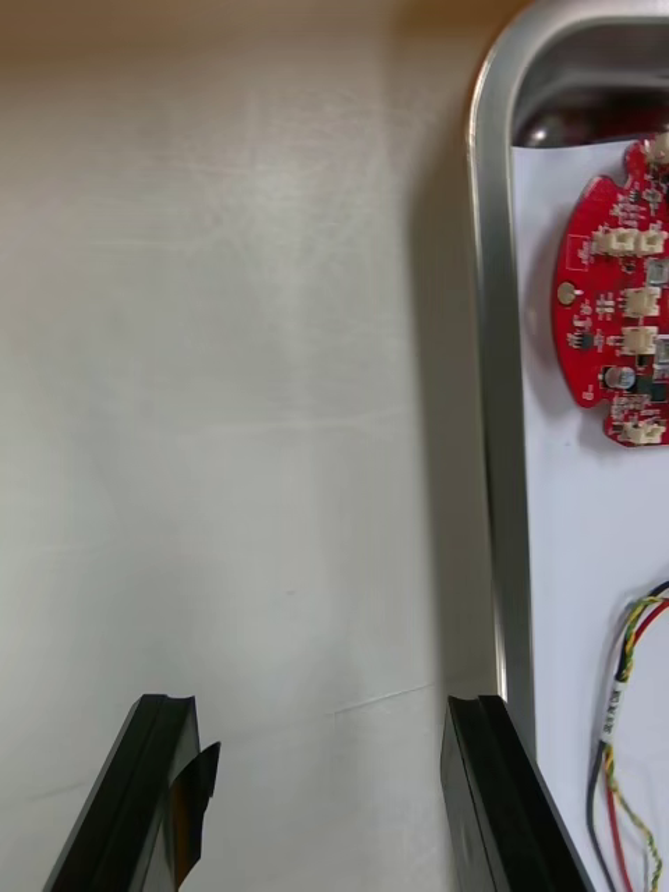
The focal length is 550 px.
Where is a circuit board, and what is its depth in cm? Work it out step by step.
Position in the image: (612, 294)
Opposite edges: (609, 176), (609, 438)
Size in the image = 438 - 176 = 262 px
True size: about 7.5 cm
Depth = focal length * true size / size in the image = 550 * 7.5 / 262 = 15.7 cm
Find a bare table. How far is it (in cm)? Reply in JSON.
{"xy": [237, 363], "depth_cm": 15.5}
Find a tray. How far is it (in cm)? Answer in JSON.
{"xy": [488, 418], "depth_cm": 16.6}
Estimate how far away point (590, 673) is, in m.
0.192
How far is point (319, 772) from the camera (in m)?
0.180
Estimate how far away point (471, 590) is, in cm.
18.1
